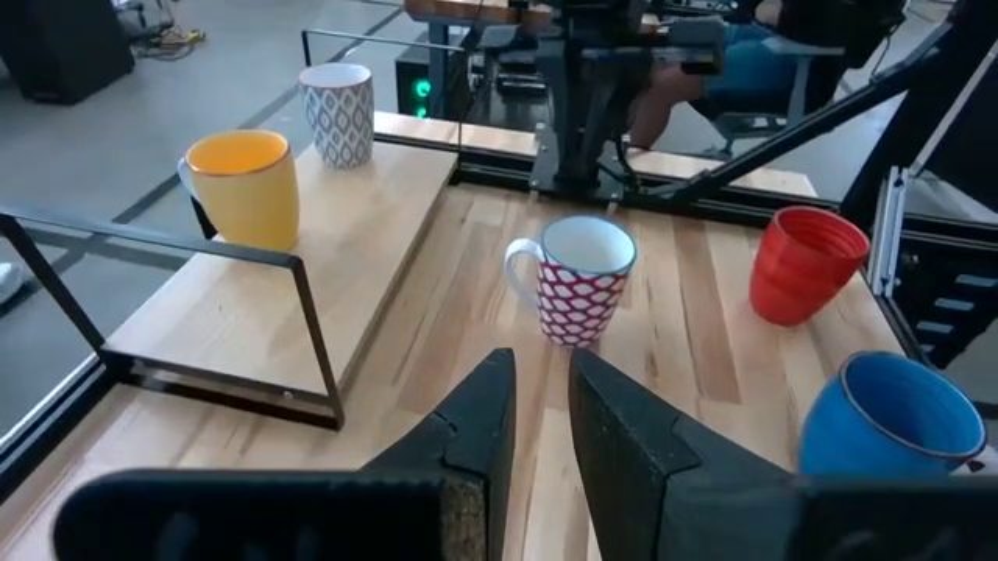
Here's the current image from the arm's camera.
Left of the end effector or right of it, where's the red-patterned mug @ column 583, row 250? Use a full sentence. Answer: With the gripper as reference, the red-patterned mug @ column 583, row 250 sits to the right.
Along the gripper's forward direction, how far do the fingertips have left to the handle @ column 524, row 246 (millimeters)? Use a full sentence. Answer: In the pointing direction, the distance still to close between the jaws and the handle @ column 524, row 246 is 343 mm.
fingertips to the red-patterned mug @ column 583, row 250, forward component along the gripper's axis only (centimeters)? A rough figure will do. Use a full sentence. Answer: Moving straight along its axis, the tool tip reaches the level of the red-patterned mug @ column 583, row 250 after 36 cm.
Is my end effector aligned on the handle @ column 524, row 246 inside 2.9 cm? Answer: No
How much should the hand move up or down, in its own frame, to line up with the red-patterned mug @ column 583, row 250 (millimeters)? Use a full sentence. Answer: The gripper's vertical error to the red-patterned mug @ column 583, row 250, expressed in its own frame, is 75 mm down.
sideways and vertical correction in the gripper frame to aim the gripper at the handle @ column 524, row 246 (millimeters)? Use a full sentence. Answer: To line the gripper up with the handle @ column 524, row 246 in its own frame, it should move 8 mm right and 68 mm down.
